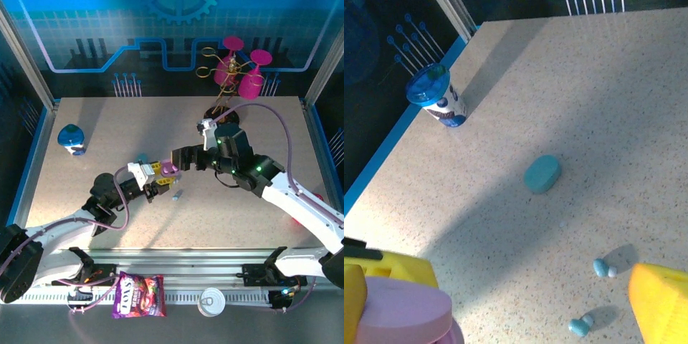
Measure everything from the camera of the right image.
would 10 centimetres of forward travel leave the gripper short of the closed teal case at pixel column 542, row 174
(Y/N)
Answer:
Y
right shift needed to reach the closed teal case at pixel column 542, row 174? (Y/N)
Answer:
Y
